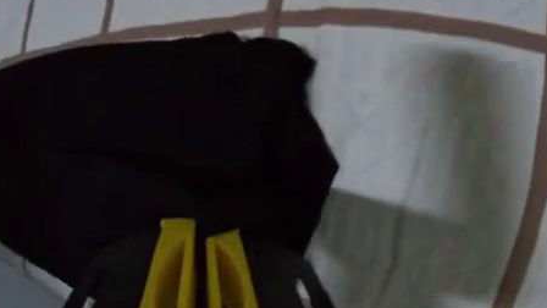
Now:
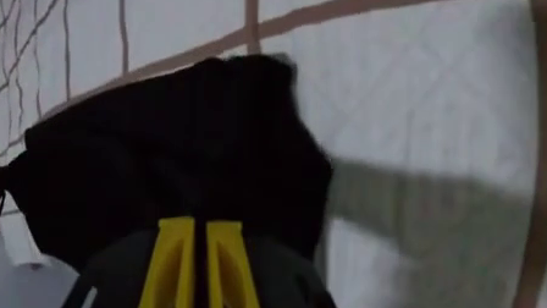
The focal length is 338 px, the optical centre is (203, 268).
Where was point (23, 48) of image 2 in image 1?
out of view
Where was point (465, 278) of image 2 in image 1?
[452, 283]
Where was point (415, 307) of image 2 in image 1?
[401, 307]
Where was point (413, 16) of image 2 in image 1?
[442, 45]
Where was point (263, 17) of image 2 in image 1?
[288, 6]
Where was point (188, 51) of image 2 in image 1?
[192, 22]
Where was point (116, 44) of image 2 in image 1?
[98, 1]
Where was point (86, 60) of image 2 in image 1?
[53, 14]
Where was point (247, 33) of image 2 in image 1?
[267, 17]
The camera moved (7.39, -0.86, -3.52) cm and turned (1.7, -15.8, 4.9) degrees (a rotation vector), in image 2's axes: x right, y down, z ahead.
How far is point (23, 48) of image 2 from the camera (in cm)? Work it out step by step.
In image 1: out of view, so can't triangulate
Depth by eye ≈ 92.3 cm
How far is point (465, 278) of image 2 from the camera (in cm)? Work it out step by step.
In image 1: (452, 283)
Lens distortion: too large to triangulate
Depth by eye ≈ 21.2 cm
